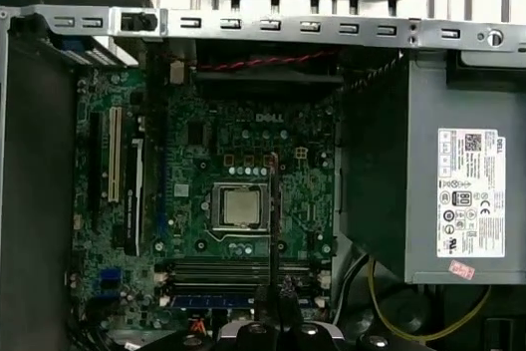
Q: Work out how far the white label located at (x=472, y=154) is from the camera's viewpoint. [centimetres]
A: Roughly 23.7 cm.
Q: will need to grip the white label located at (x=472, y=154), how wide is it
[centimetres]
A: Roughly 4.2 cm.
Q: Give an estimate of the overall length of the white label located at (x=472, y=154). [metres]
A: Roughly 0.077 m.
